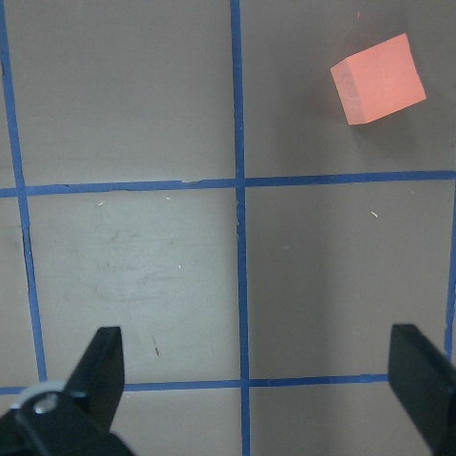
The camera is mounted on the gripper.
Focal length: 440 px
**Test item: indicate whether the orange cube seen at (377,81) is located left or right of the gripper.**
Right.

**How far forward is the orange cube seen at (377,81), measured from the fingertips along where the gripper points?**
28.5 cm.

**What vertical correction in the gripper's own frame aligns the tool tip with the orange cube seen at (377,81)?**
11.8 cm up.

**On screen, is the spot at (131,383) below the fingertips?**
Yes.

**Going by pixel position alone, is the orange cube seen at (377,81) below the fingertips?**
No.

